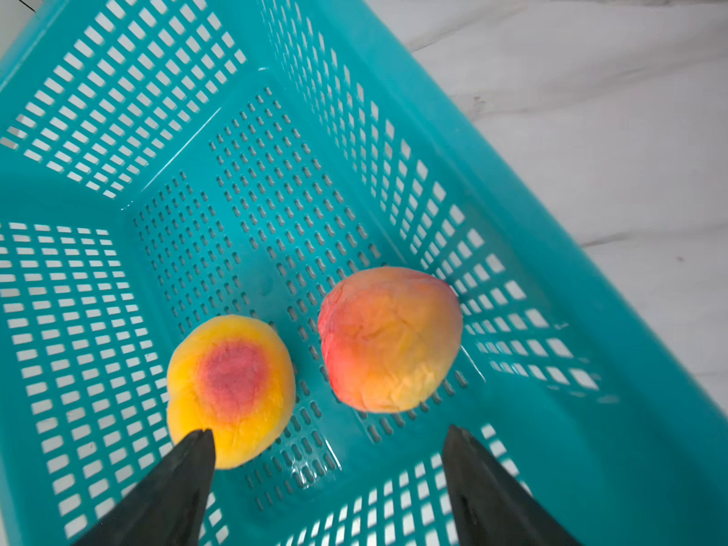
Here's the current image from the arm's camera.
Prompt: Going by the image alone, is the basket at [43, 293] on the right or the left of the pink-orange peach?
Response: left

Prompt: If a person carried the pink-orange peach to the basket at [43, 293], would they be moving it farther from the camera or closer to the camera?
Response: farther

